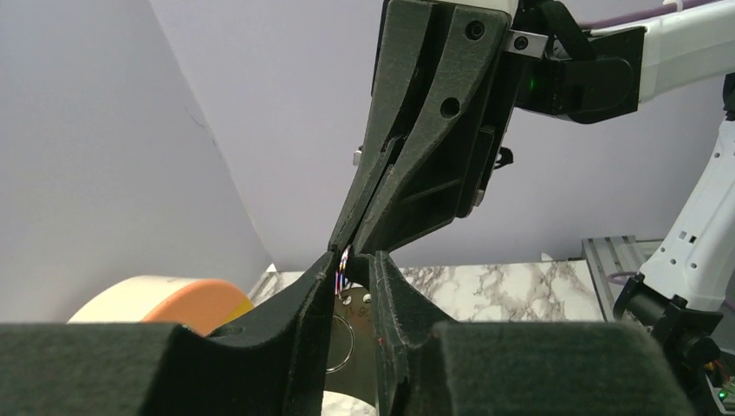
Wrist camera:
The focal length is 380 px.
the spot at (220, 166) depth (millimetres):
871
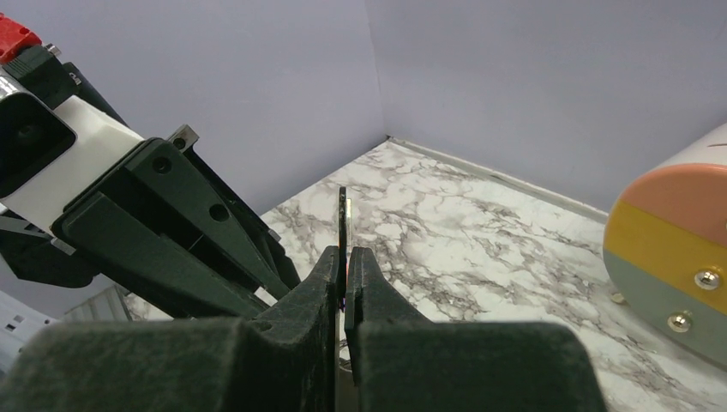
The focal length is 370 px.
the spot at (612, 358) depth (millimetres):
469
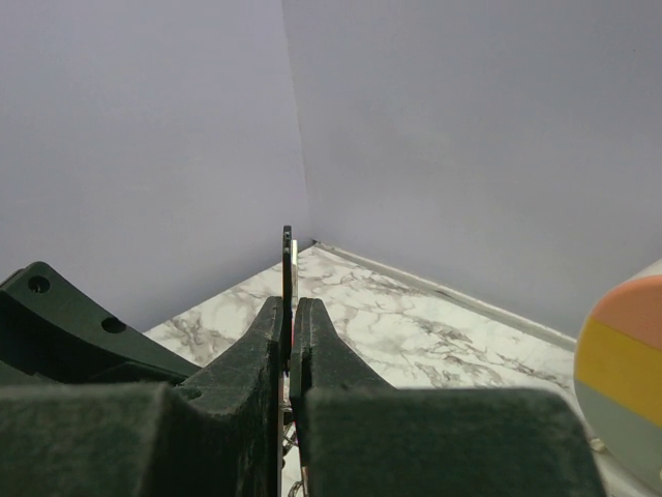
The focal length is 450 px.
the spot at (486, 78) depth (millimetres):
624
